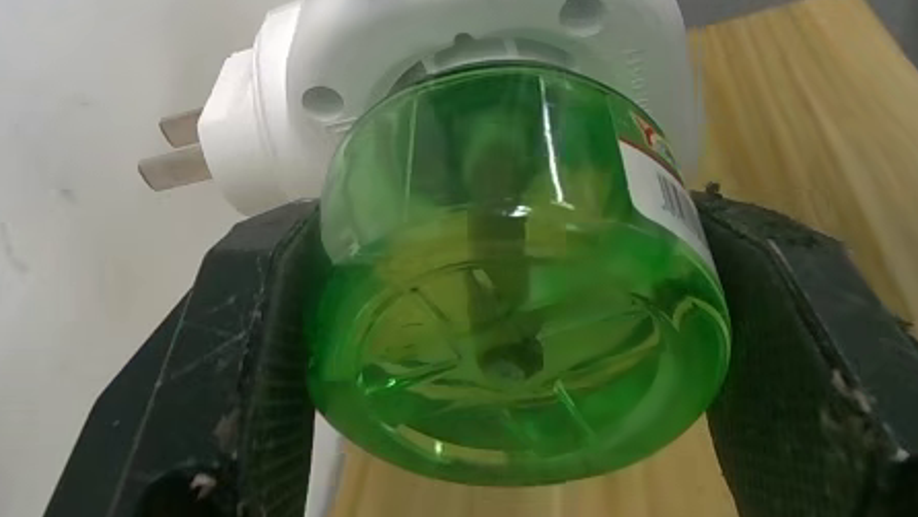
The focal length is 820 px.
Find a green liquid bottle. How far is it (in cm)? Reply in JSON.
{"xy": [519, 322], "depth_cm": 7.9}
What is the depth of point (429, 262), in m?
0.075
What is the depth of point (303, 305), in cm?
8.1
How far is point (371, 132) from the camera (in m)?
0.091
